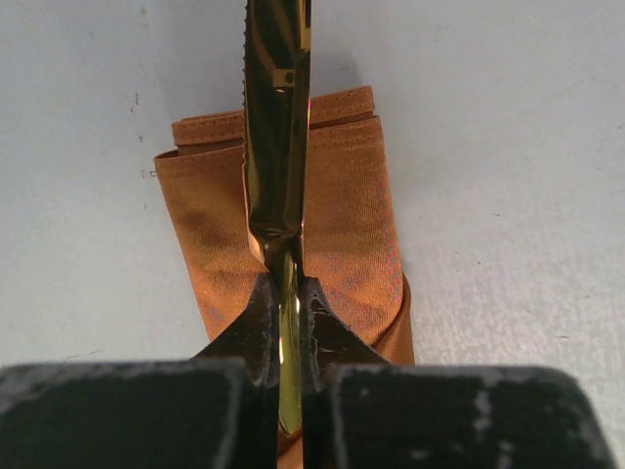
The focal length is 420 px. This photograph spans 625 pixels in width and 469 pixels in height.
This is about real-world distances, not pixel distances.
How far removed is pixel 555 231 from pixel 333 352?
0.384ft

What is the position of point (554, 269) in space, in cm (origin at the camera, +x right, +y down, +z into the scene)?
(9.2, 1.3, 16.1)

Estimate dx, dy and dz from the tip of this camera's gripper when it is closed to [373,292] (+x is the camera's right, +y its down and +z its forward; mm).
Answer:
(29, 4, 13)

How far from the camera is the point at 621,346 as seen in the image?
0.543ft

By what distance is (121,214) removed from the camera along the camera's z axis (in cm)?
19.2

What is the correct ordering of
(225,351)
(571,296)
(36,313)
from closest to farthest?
(225,351)
(571,296)
(36,313)

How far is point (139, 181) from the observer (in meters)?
0.18

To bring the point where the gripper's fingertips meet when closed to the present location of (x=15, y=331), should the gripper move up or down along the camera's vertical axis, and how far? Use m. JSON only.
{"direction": "down", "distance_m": 0.037}

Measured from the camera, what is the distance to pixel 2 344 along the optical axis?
0.24 meters

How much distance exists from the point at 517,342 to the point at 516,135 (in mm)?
84

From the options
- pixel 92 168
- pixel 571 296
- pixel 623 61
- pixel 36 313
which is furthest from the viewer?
pixel 36 313

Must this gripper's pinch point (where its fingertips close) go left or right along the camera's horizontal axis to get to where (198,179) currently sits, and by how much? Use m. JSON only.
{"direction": "left", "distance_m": 0.036}

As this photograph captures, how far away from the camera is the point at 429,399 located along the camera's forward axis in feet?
0.11

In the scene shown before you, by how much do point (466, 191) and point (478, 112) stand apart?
28 mm

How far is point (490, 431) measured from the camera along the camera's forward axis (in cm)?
3.2

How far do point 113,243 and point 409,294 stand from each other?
0.14m

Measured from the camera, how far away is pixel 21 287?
21.9cm

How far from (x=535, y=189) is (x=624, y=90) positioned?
0.131 feet

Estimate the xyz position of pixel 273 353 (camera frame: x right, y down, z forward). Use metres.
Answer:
(-0.008, 0.023, 0.082)

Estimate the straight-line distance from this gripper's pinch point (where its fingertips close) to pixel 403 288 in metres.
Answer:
0.05

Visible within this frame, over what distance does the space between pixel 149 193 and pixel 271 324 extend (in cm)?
11.6

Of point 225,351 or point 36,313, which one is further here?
point 36,313

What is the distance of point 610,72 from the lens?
0.453ft

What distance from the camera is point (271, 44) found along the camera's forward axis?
114 millimetres

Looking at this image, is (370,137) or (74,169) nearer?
(370,137)

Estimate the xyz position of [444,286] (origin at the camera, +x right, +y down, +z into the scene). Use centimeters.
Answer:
(5.4, 2.1, 17.2)
